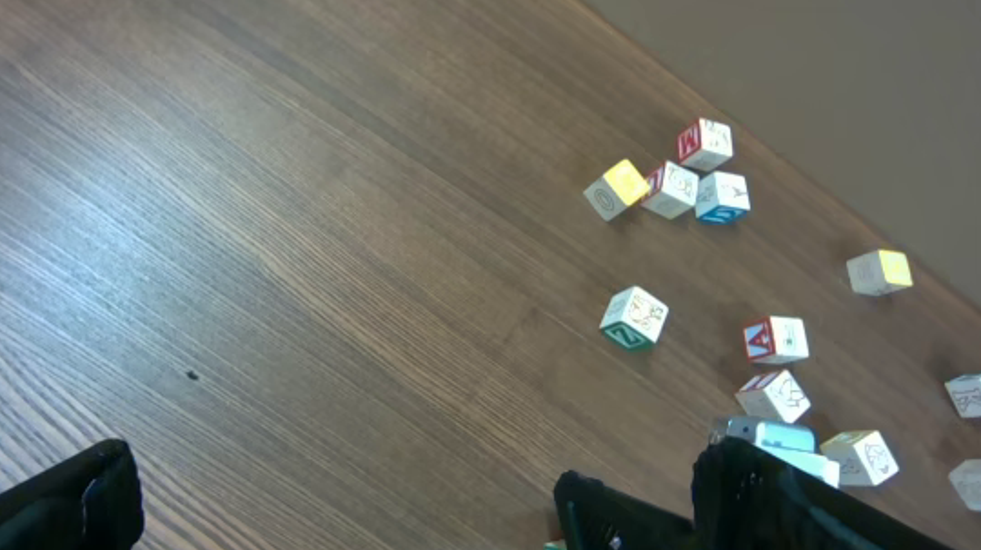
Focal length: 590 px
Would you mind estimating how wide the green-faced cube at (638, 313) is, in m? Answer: 0.039 metres
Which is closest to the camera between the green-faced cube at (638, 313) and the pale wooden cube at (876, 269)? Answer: the green-faced cube
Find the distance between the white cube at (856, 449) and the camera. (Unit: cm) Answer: 41.7 centimetres
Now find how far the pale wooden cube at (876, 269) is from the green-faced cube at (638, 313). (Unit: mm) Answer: 254 millimetres
